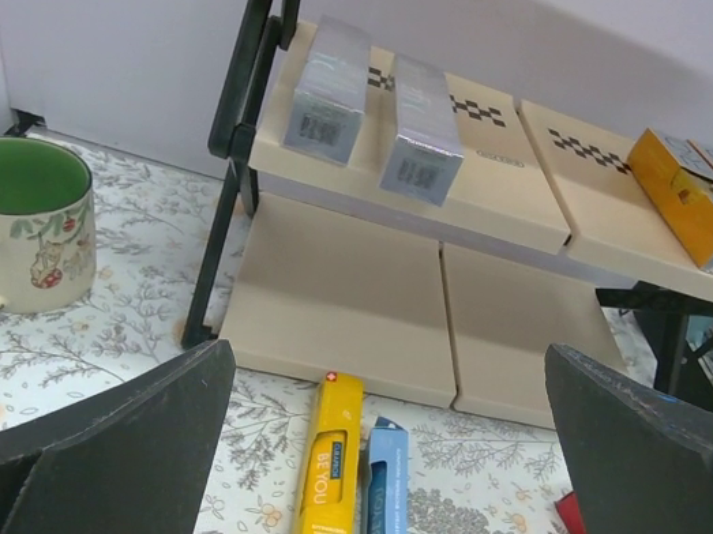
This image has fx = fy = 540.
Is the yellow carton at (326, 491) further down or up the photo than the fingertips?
Down.

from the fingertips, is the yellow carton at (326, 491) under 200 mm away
No.

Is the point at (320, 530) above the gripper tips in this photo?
No.

